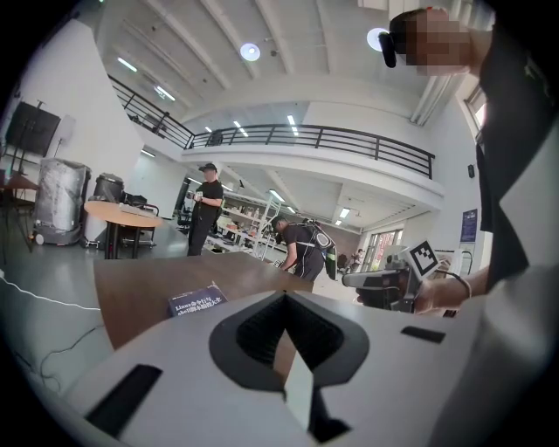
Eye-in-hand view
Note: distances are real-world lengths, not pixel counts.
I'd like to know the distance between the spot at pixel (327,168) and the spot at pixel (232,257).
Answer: about 2.2 m
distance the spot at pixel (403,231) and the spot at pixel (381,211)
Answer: about 1.0 m
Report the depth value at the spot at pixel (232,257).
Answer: about 1.1 m
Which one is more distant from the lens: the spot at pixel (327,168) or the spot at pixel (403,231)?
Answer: the spot at pixel (403,231)
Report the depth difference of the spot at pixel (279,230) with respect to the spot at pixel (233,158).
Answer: about -1.4 m
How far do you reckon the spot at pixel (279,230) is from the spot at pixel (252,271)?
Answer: about 0.7 m
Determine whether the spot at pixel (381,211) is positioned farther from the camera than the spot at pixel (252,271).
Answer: yes
